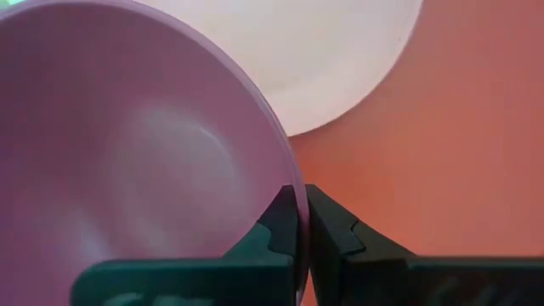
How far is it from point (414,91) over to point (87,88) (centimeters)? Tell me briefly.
The Euclidean distance from point (414,91) to point (87,88) measures 21.0 centimeters.
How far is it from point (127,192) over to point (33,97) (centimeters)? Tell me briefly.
The Euclidean distance from point (127,192) to point (33,97) measures 5.5 centimeters.
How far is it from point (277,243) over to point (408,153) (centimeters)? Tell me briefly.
The Euclidean distance from point (277,243) to point (408,153) measures 18.4 centimeters.
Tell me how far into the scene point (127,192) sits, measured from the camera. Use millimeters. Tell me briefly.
The range from the camera to point (127,192) is 132 millimeters.
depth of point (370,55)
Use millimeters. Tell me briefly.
The estimated depth of point (370,55) from the camera is 203 millimeters.
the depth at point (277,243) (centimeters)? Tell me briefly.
Point (277,243) lies at roughly 6.0 centimeters from the camera.
